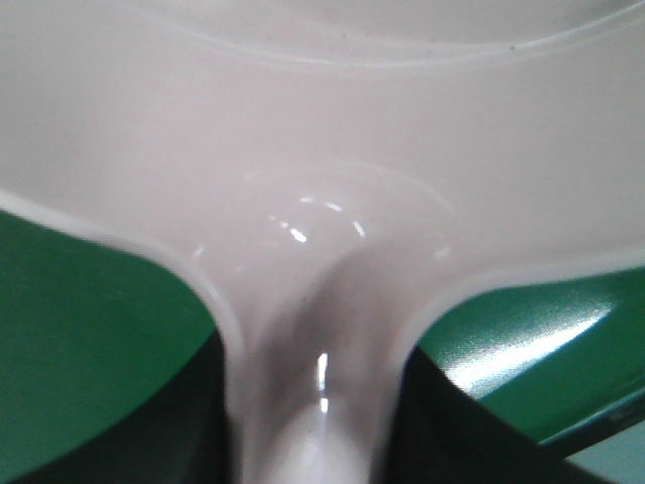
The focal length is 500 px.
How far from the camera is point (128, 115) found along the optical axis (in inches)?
4.74

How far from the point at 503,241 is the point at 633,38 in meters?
0.056

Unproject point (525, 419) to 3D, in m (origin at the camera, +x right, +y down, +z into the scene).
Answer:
(0.096, 0.088, 0.222)

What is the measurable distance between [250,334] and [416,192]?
0.171 ft

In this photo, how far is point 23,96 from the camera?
0.111 metres

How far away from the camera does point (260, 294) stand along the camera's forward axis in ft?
0.390

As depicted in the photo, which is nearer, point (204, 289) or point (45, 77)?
point (45, 77)

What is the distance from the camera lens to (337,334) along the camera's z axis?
109 millimetres

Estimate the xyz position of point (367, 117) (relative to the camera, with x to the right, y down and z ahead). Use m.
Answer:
(0.015, -0.026, 0.128)

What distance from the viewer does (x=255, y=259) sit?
125 millimetres

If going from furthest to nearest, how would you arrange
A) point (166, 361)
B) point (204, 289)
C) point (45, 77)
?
point (166, 361)
point (204, 289)
point (45, 77)

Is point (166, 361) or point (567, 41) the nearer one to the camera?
point (567, 41)

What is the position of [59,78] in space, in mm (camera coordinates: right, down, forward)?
(-57, -33, 117)

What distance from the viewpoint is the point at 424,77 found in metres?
0.127

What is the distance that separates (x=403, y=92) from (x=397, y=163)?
1.9 cm

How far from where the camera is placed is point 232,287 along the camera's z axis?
136 millimetres

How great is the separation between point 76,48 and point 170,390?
8.4 centimetres

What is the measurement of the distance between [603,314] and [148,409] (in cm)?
17.2

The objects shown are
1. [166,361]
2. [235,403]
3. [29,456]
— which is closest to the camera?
[235,403]

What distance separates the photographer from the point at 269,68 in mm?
129

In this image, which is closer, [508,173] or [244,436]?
[244,436]

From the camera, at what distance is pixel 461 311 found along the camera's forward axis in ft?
0.616

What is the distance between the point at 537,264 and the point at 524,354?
0.070 meters
